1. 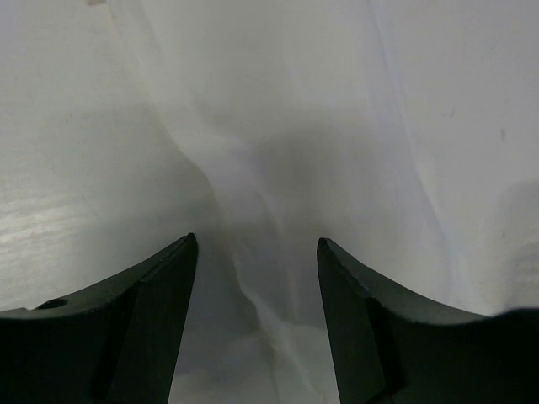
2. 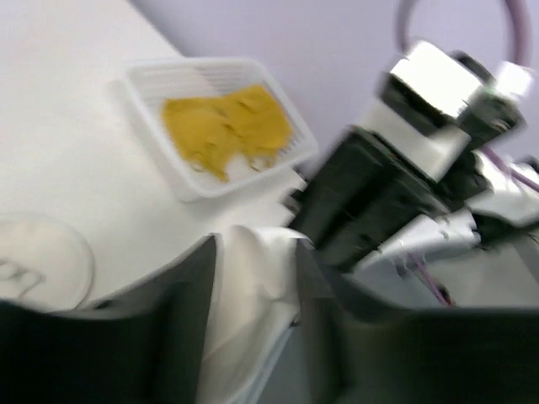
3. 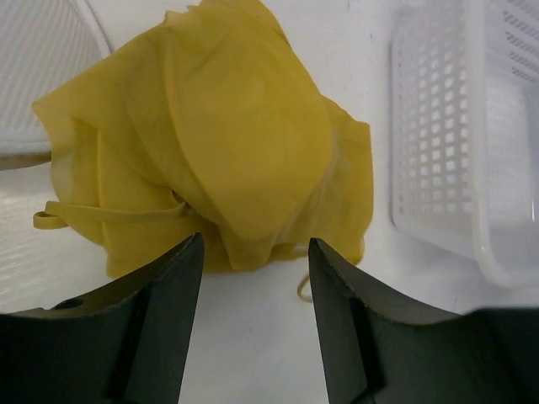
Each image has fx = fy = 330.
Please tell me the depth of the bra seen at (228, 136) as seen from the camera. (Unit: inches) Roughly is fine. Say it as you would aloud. Eight inches.
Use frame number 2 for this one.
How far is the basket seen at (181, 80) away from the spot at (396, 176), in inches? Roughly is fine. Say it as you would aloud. Twenty-two inches.
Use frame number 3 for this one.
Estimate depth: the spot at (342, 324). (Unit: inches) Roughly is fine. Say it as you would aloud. Three inches.
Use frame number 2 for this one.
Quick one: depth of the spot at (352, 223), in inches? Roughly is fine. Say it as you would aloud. Eight inches.
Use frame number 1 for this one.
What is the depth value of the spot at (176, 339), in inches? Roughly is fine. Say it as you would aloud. Five inches.
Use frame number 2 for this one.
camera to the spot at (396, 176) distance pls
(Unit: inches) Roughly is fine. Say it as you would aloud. Seven inches.
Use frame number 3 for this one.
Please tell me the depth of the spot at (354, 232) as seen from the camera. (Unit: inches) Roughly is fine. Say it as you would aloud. Eleven inches.
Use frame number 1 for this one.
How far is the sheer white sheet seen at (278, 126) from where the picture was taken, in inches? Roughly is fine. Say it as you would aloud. Seven inches.
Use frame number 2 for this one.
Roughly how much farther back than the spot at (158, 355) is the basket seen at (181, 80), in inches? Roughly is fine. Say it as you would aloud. Twenty-two inches.
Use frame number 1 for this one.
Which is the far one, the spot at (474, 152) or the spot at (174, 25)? The spot at (474, 152).
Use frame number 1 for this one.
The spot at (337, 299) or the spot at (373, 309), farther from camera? The spot at (337, 299).
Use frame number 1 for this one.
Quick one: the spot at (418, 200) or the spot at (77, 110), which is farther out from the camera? The spot at (418, 200).
